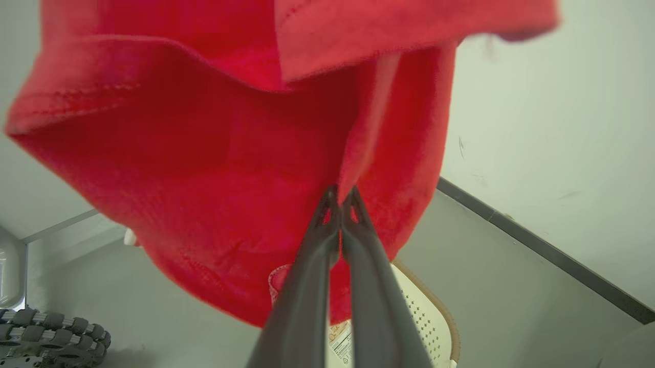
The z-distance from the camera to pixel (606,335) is 565mm.
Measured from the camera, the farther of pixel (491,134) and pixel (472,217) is pixel (472,217).
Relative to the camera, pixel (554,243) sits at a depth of 667mm.
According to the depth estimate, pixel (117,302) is 599mm from the camera.
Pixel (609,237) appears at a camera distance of 560mm.
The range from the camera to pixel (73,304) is 589mm.
